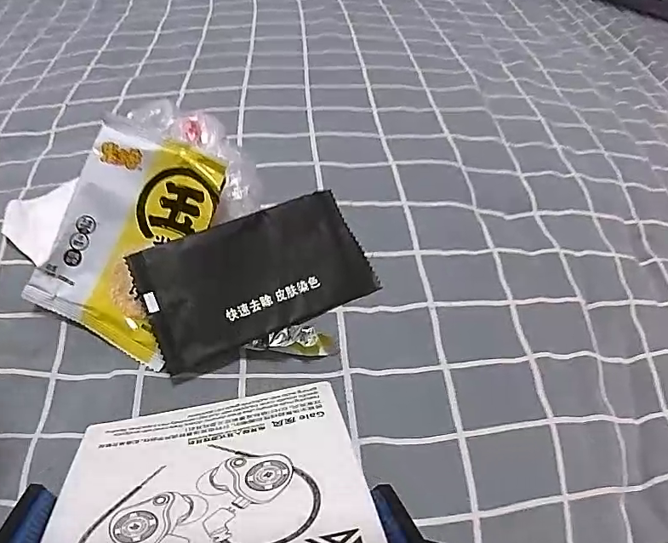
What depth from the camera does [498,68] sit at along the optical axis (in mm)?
475

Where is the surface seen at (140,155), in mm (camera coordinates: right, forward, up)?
(-93, 246, 61)

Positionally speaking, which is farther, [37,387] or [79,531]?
[37,387]

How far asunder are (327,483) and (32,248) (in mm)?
251

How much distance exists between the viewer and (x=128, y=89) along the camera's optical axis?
40.1 centimetres

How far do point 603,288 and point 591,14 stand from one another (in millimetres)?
600

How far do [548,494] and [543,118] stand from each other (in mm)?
322

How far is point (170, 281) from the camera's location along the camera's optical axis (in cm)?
23.4

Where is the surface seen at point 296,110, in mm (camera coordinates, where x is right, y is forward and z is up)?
(-24, 384, 122)

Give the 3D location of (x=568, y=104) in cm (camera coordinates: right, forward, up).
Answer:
(22.7, 44.6, 16.2)

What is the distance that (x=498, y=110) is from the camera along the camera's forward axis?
416 millimetres

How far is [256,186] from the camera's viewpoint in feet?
0.923

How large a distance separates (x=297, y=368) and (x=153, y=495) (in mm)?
148

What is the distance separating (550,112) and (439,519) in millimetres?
368

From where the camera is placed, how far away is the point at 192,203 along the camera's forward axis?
0.816ft

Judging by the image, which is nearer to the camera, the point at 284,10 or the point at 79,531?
the point at 79,531

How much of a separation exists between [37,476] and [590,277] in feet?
1.069

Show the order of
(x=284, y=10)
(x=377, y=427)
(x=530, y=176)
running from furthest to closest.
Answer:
1. (x=284, y=10)
2. (x=530, y=176)
3. (x=377, y=427)

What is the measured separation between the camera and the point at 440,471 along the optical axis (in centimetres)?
21.0

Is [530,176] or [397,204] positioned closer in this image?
[397,204]

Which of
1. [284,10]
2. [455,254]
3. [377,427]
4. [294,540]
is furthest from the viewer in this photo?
[284,10]

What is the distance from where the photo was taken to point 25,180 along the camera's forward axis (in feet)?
1.044

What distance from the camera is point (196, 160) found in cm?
24.8
